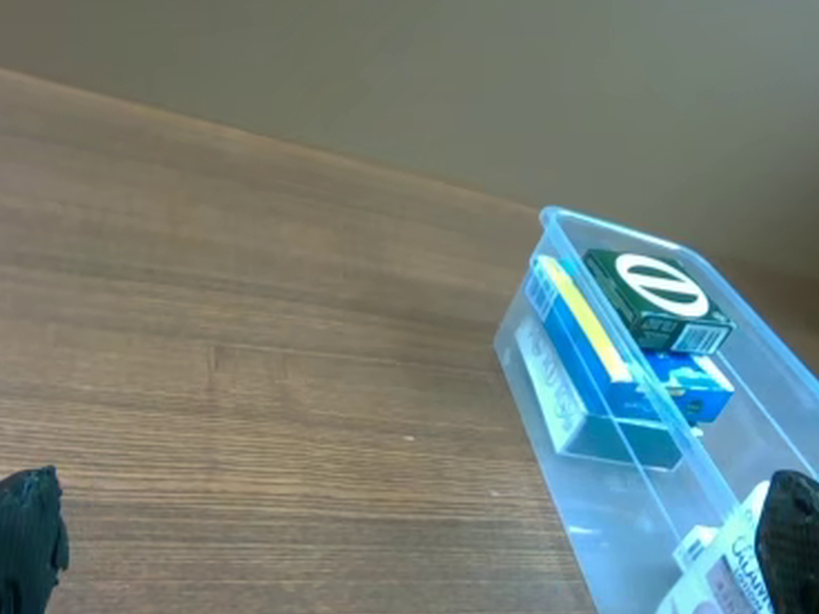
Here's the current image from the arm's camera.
**does the gripper need to shift right to line up with the green box at pixel 673,319
Format: JSON**
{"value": true}

**What is the forward (approach-axis) distance from the jaw tips to the green box at pixel 673,319, in centimeters? Format: JSON**
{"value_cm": 25.7}

